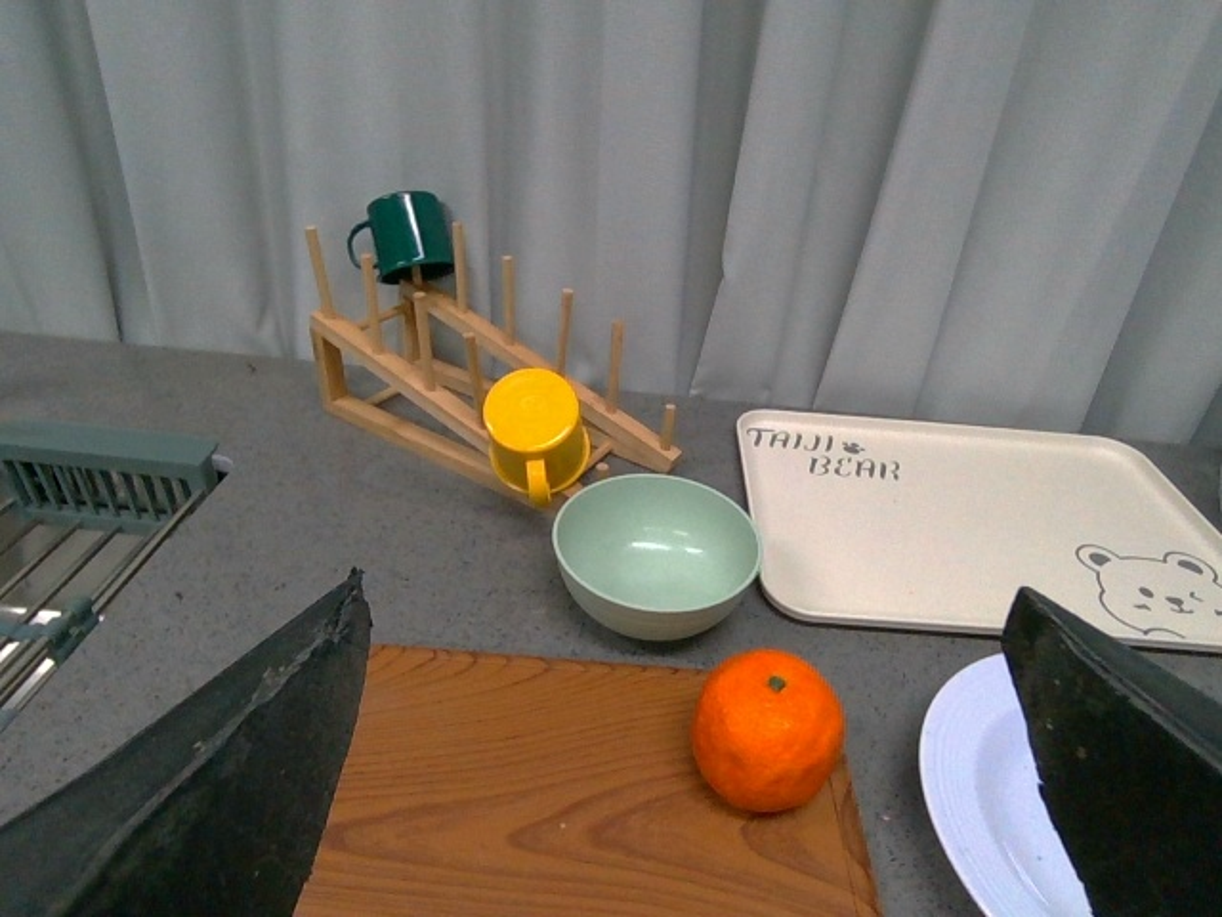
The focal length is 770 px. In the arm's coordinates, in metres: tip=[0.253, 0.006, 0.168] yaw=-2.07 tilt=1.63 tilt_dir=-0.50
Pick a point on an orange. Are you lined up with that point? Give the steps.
Orange: at (770, 717)
Going straight down, the gripper lands: below the image
Gap right in the image ≈ 0.074 m
Gap up in the image ≈ 0.187 m
Image right, in the arm's axes = (cos(yaw), sin(yaw)) = (cos(-2.07), sin(-2.07)) = (-0.479, -0.878)
Image up, in the arm's axes = (-sin(yaw), cos(yaw)) = (0.878, -0.479)
Move = gap right × image right + gap up × image up = 0.074 × (-0.479, -0.878) + 0.187 × (0.878, -0.479) = (0.129, -0.155) m
Target = tip + move = (0.253, 0.006) + (0.129, -0.155) = (0.382, -0.149) m
Length of the move = √(0.129² + (-0.155)²) = 0.202 m
Lined up (within 0.02 m)? 0.202 ≥ 0.02, so no
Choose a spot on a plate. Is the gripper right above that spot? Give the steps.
Plate: at (995, 830)
Going straight down, the gripper lands: below the image
Gap right in the image ≈ 0.195 m
Gap up in the image ≈ 0.177 m
Image right, in the arm's axes = (cos(yaw), sin(yaw)) = (cos(-2.07), sin(-2.07)) = (-0.479, -0.878)
Image up, in the arm's axes = (-sin(yaw), cos(yaw)) = (0.878, -0.479)
Move = gap right × image right + gap up × image up = 0.195 × (-0.479, -0.878) + 0.177 × (0.878, -0.479) = (0.062, -0.256) m
Target = tip + move = (0.253, 0.006) + (0.062, -0.256) = (0.315, -0.250) m
Length of the move = √(0.062² + (-0.256)²) = 0.263 m
Lined up (within 0.02 m)? 0.263 ≥ 0.02, so no
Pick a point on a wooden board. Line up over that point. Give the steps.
Wooden board: at (510, 784)
Going straight down, the gripper lands: below the image
Gap right in the image ≈ -0.052 m
Gap up in the image ≈ 0.197 m
Image right, in the arm's axes = (cos(yaw), sin(yaw)) = (cos(-2.07), sin(-2.07)) = (-0.479, -0.878)
Image up, in the arm's axes = (-sin(yaw), cos(yaw)) = (0.878, -0.479)
Move = gap right × image right + gap up × image up = -0.052 × (-0.479, -0.878) + 0.197 × (0.878, -0.479) = (0.198, -0.049) m
Target = tip + move = (0.253, 0.006) + (0.198, -0.049) = (0.451, -0.043) m
Length of the move = √(0.198² + (-0.049)²) = 0.204 m
Lined up already (within 0.02 m)? 0.204 ≥ 0.02, so no
